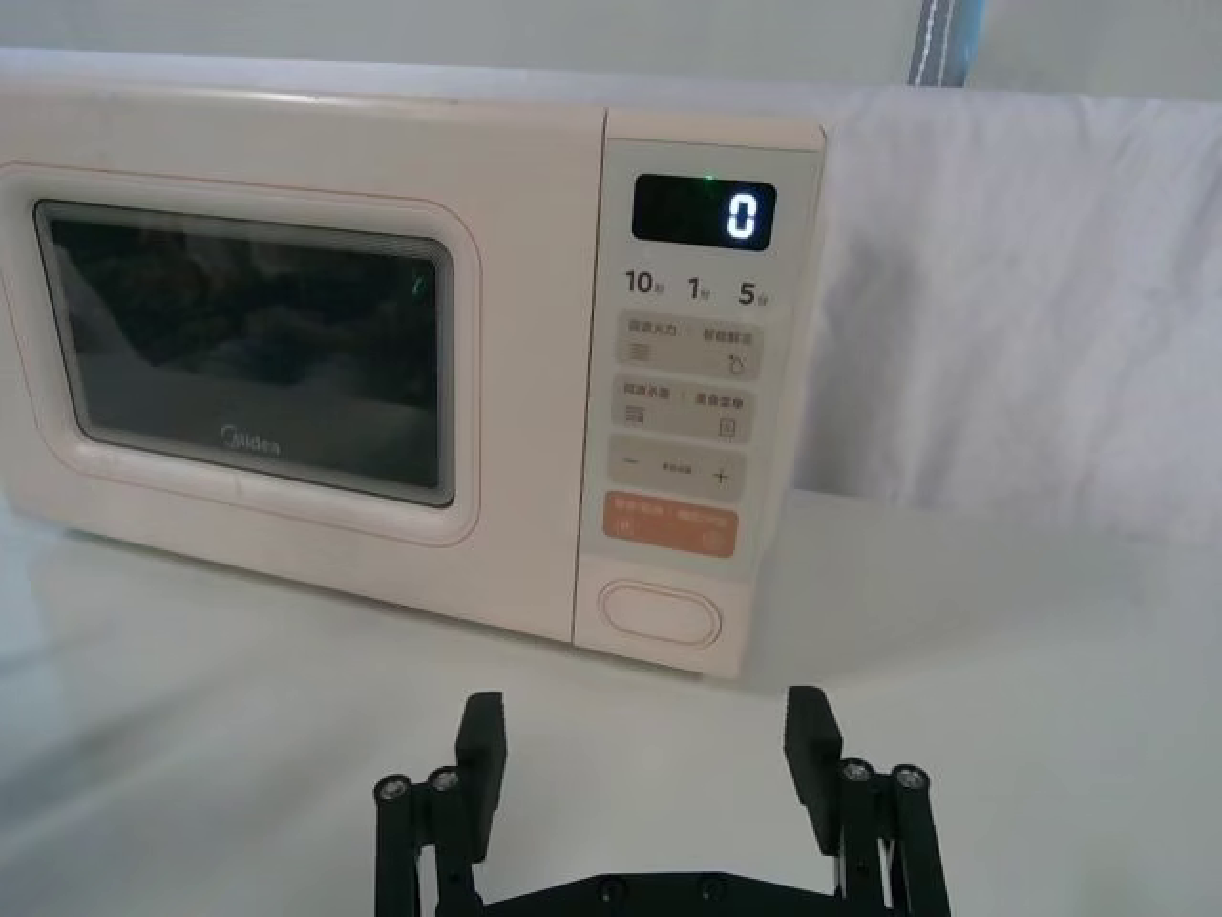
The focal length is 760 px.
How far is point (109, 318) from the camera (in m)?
0.37
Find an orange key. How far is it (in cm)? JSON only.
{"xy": [669, 526], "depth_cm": 32.7}
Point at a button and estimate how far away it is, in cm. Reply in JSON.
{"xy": [663, 612], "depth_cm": 34.4}
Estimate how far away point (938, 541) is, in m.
0.53
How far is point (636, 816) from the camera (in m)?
0.29
